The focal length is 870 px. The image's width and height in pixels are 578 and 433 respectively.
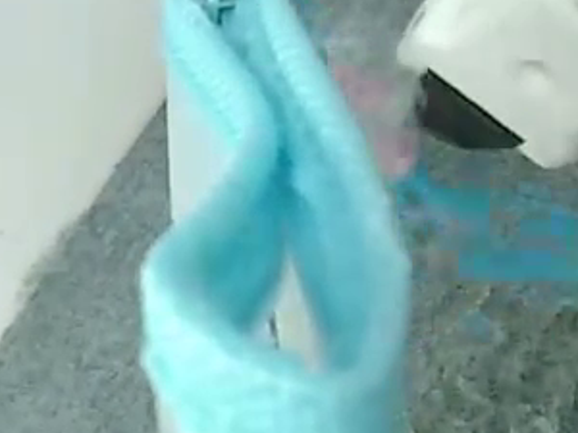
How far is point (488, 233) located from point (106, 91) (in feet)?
0.921

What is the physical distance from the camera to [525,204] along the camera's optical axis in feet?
1.211

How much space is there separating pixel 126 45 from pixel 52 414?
236 mm

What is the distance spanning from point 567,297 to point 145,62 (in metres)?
0.312

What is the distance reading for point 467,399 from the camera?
13.57 inches

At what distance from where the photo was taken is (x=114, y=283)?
18.87 inches

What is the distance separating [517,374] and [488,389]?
13 mm

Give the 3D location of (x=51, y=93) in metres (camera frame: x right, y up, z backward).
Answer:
(-0.148, 0.076, -0.557)

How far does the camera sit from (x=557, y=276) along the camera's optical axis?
348mm

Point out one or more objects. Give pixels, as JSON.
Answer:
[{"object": "light blue pouch", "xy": [266, 274]}]

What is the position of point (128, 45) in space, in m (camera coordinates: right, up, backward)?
(-0.100, 0.106, -0.561)

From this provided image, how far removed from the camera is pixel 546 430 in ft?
1.065

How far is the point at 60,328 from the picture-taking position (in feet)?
1.595

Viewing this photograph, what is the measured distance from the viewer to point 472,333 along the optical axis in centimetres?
35.6

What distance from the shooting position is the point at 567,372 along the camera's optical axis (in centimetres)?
33.0
